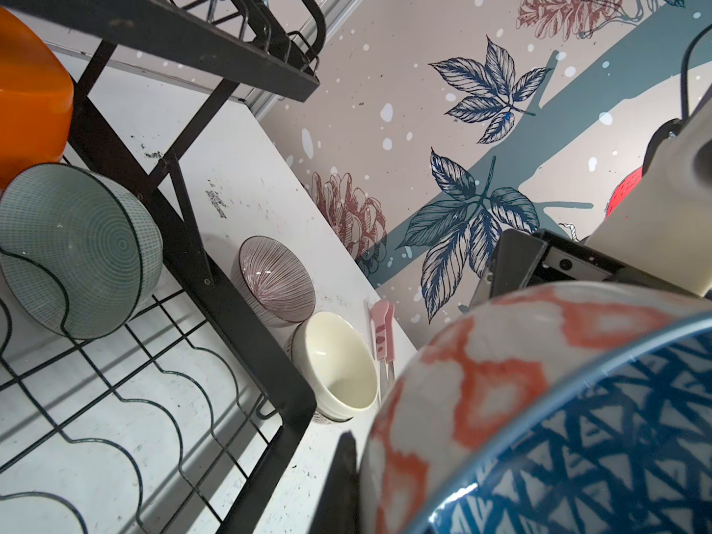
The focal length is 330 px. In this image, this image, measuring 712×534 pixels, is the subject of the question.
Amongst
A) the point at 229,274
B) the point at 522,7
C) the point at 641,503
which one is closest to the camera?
the point at 641,503

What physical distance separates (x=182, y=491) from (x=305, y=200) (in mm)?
547

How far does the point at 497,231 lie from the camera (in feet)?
2.29

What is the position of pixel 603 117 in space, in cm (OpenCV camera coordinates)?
(45.6, -25.9, 58.7)

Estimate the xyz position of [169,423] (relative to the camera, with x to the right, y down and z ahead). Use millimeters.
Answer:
(-152, 119, 279)

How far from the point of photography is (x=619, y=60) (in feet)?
1.83

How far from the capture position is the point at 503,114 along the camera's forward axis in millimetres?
639

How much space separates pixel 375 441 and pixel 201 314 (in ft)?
1.01

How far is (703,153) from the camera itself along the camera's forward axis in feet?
0.39

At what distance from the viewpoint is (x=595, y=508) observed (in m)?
0.11

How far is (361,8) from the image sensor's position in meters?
0.68

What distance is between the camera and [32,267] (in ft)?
0.81

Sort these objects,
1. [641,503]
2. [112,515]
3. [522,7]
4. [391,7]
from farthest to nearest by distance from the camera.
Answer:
[391,7] > [522,7] > [112,515] > [641,503]

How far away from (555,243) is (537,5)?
633 mm

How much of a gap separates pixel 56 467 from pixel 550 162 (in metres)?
0.77

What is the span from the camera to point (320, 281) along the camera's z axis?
0.59m

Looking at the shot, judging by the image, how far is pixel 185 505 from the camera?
0.26 meters

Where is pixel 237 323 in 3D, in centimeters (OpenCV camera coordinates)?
(-11.6, 5.1, 33.1)

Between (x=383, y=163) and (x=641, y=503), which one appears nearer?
(x=641, y=503)

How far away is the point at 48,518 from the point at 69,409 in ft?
0.19

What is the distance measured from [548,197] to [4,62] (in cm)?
75.3

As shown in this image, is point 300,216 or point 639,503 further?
point 300,216

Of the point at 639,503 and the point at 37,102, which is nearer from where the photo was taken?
the point at 639,503
